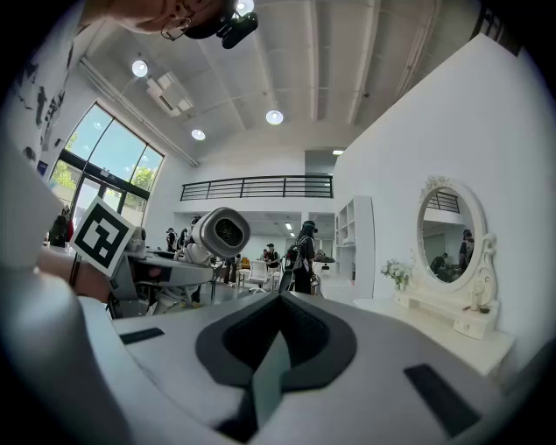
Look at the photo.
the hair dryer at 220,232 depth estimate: 0.6 ft
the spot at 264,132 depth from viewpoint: 15.9 ft
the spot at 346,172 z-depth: 8.6 ft
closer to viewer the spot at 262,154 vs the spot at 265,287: the spot at 265,287
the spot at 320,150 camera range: 14.7 ft
